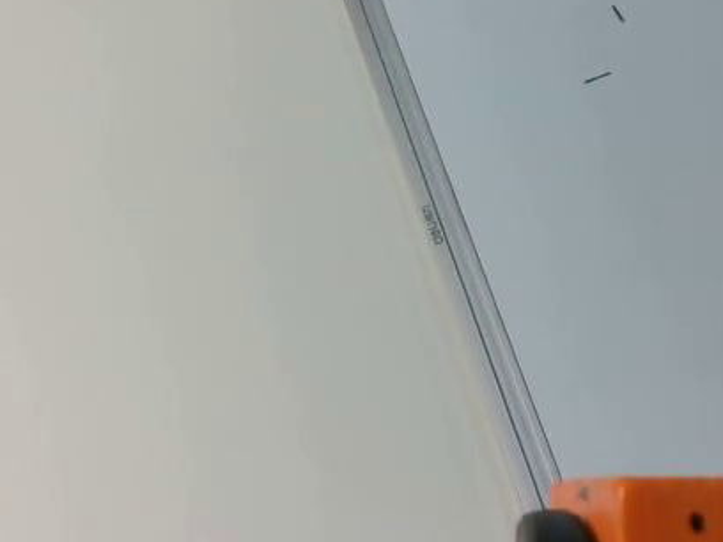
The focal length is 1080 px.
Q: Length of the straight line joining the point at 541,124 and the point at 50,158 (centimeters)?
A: 23.4
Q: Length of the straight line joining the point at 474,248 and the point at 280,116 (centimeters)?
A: 12.4
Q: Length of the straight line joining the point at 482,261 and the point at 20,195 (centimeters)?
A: 22.2
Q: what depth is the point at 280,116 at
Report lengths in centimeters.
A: 53.0
